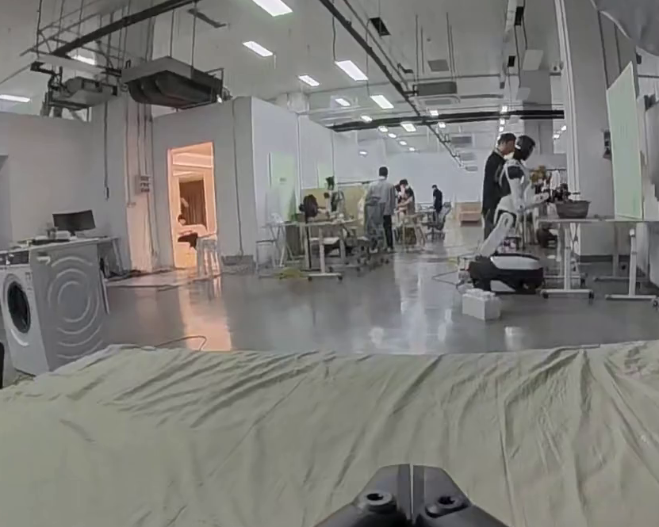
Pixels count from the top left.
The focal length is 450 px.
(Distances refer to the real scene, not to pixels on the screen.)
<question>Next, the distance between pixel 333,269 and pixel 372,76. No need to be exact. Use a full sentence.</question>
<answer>Between pixel 333,269 and pixel 372,76, the distance is 3.8 m.</answer>
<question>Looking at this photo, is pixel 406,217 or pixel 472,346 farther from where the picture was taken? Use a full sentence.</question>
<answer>Of pixel 406,217 and pixel 472,346, the camera is farther from pixel 406,217.</answer>
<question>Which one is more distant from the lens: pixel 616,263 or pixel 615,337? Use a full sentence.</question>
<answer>Between pixel 615,337 and pixel 616,263, the one that lies farther from the camera is pixel 616,263.</answer>
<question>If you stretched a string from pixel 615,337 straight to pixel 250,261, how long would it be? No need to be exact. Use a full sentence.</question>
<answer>A string stretched from pixel 615,337 to pixel 250,261 would measure 6.0 m.</answer>
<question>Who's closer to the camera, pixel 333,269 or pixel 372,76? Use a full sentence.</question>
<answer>Looking at pixel 333,269 and pixel 372,76, the camera sits closer to pixel 333,269.</answer>
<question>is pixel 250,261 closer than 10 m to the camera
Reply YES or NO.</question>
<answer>YES</answer>
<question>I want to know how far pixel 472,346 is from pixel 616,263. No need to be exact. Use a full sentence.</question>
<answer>The straight-line distance between pixel 472,346 and pixel 616,263 is 2.8 m.</answer>
